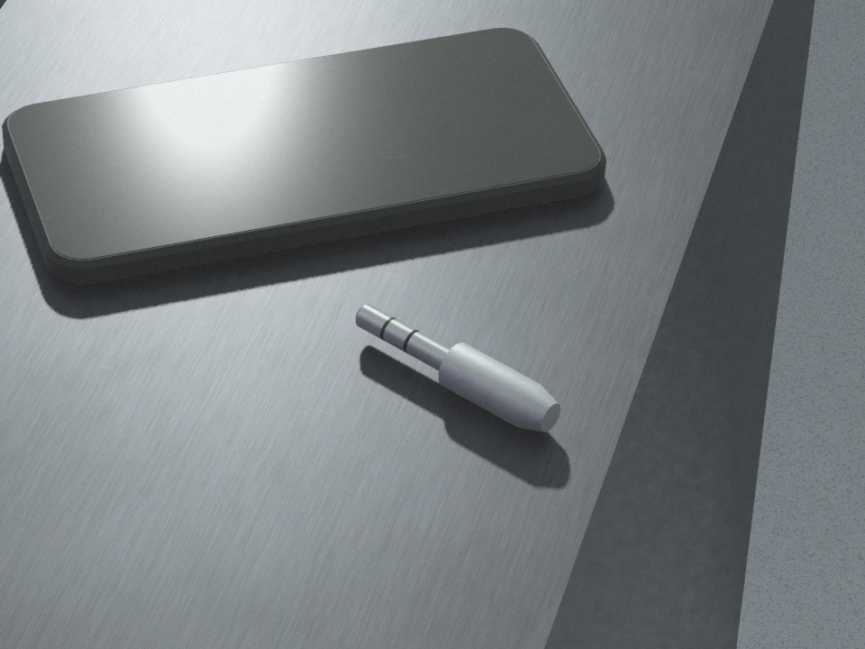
From where the picture was taken, the plug at x=469, y=373 is about thirty inches away.
The z-distance from the camera to the phone at x=296, y=154 is thirty-two inches.
From the spot at pixel x=41, y=100 to the phone at x=296, y=154 it is three inches.
The z-distance from the camera to the spot at pixel x=623, y=156 is thirty-three inches.
